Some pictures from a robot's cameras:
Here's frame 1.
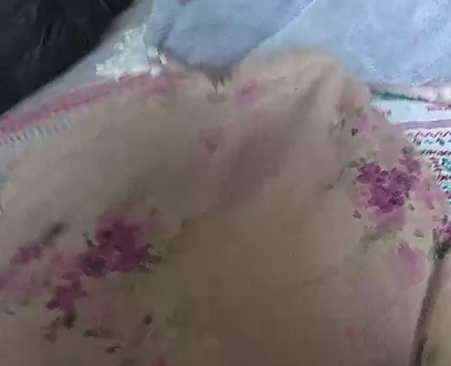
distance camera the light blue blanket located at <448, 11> 23.6 centimeters, roughly.
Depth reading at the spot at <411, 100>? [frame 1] About 28.6 centimeters.
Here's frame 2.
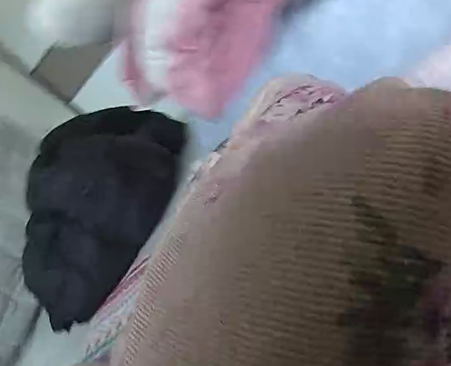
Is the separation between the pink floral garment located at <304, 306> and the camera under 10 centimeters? Yes
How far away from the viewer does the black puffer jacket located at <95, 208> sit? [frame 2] About 70.6 centimeters.
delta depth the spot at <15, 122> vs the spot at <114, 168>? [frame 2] That's about 80.2 centimeters.
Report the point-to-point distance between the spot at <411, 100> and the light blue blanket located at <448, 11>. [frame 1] I get 7.9 centimeters.
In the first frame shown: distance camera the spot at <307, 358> It's roughly 11.7 centimeters from the lens.
